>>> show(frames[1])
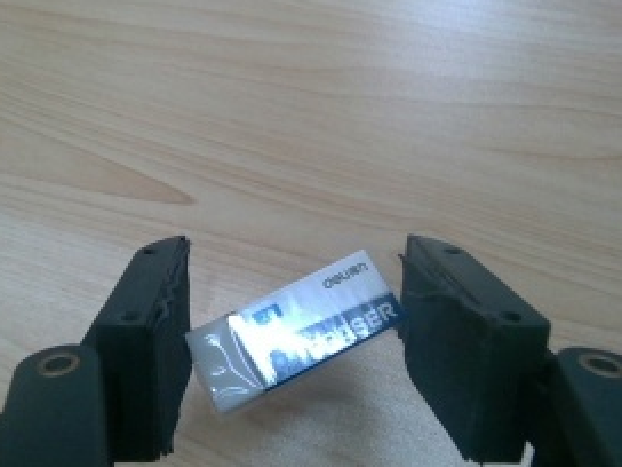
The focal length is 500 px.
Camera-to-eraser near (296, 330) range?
I'd estimate 9.2 centimetres.

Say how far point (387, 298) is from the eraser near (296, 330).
roughly 1.9 centimetres

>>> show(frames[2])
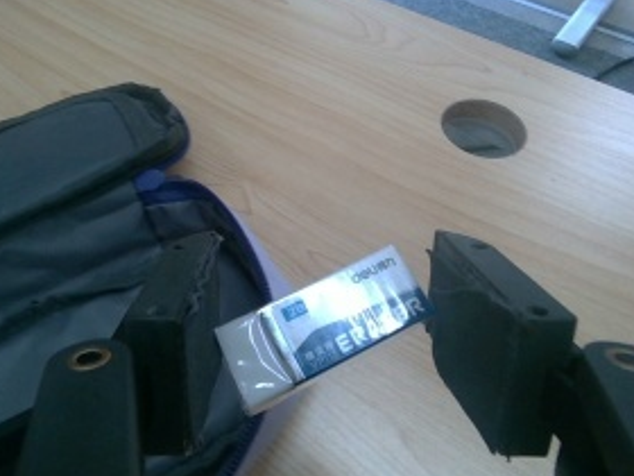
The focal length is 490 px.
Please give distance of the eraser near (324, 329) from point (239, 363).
roughly 1.7 centimetres

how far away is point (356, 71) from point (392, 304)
The distance is about 26.1 centimetres.

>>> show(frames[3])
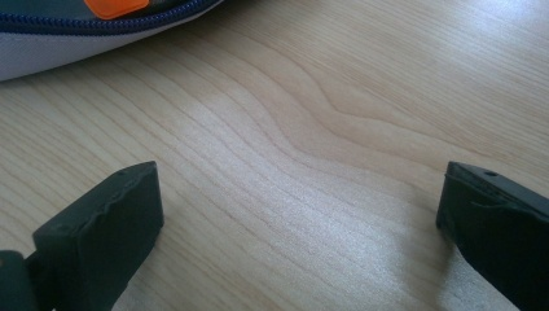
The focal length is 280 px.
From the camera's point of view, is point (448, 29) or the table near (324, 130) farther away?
Point (448, 29) is further.

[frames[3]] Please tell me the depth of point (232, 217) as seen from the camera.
9.7 centimetres, roughly.

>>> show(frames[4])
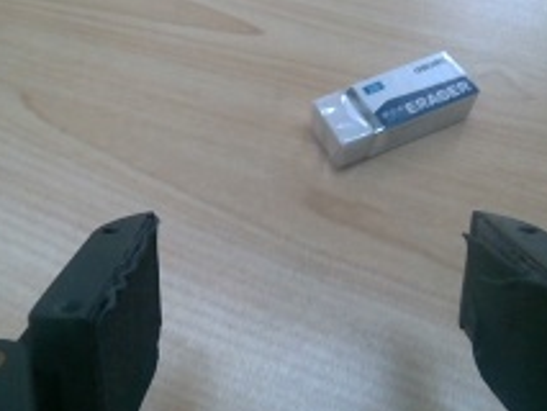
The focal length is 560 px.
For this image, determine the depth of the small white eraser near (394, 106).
Close to 14.9 centimetres.

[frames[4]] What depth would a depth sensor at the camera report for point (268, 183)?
Roughly 14.9 centimetres.

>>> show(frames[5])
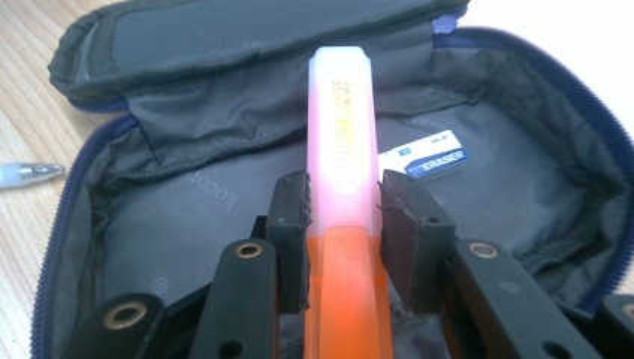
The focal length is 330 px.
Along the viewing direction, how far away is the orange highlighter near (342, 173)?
Its depth is about 9.5 centimetres.

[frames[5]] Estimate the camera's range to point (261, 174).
15.3 centimetres.

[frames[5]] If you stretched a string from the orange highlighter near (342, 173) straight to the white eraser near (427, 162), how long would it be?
~6.5 centimetres

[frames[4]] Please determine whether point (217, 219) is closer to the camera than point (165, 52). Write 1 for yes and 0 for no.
1

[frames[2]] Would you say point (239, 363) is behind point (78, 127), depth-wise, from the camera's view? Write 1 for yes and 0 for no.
0

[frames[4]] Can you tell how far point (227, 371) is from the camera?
About 12.3 centimetres from the camera.

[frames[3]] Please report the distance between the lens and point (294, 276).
Somewhere near 8.9 centimetres.

